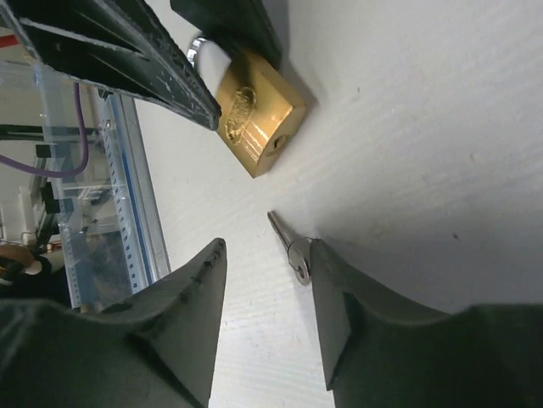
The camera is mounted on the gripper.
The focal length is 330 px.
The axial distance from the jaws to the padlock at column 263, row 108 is 4 cm.
